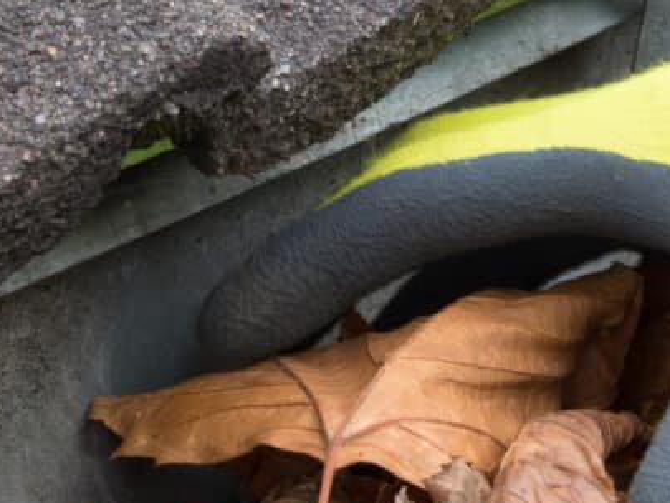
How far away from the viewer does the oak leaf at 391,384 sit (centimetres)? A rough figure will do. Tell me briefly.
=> About 75 cm from the camera.
